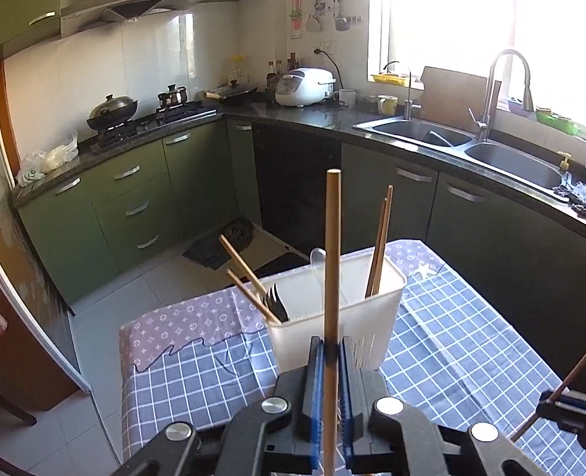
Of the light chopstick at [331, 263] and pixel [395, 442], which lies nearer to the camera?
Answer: Pixel [395, 442]
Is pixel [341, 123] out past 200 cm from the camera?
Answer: No
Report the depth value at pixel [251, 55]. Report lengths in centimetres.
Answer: 194.6 cm
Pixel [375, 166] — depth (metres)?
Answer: 1.027 m
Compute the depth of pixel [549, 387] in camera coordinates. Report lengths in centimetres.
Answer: 28.7 cm
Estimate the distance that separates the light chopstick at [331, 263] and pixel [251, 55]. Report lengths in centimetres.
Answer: 230.6 cm
